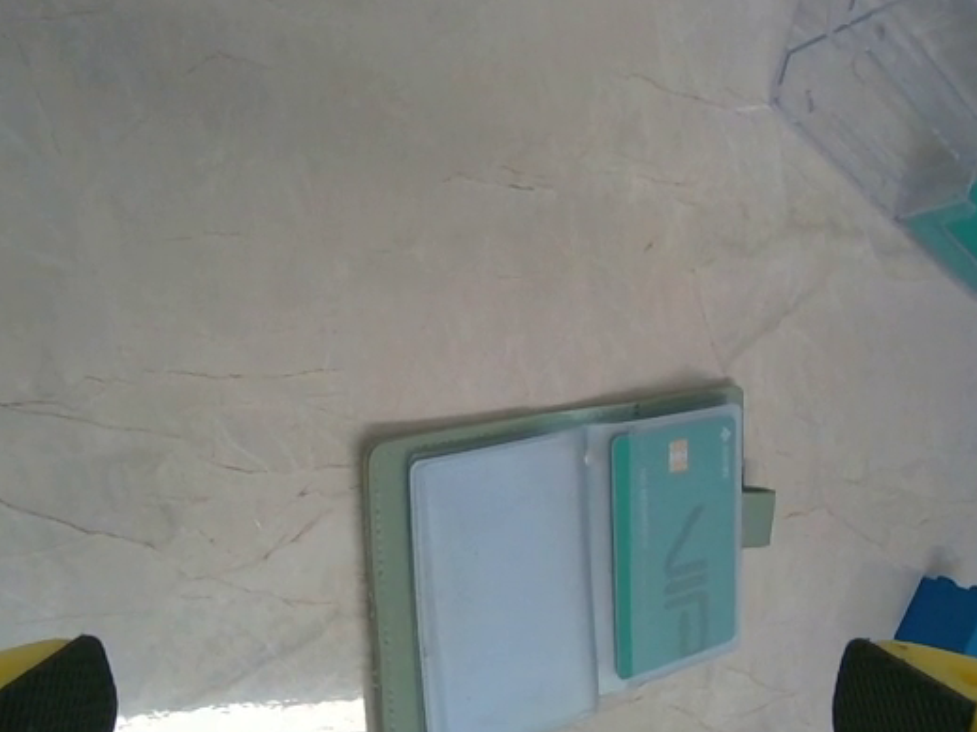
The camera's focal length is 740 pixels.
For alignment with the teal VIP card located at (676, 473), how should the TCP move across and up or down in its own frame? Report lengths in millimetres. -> right 71 millimetres, down 60 millimetres
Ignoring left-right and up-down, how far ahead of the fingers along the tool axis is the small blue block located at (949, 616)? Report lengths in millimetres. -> 211 millimetres
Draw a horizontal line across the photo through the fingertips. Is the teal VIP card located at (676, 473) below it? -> no
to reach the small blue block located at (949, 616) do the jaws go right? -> yes
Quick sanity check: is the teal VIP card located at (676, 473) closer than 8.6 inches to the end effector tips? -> yes
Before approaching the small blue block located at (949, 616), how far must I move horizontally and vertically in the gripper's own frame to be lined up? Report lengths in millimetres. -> right 239 millimetres, down 183 millimetres
